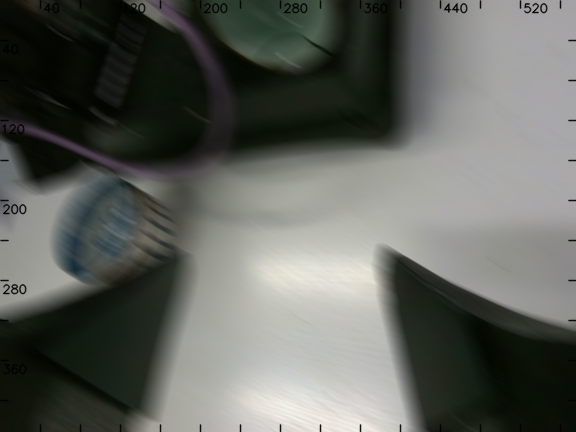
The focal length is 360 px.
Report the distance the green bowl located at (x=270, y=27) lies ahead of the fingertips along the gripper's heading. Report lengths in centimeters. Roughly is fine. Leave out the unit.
27
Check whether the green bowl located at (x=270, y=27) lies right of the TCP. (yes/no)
No.
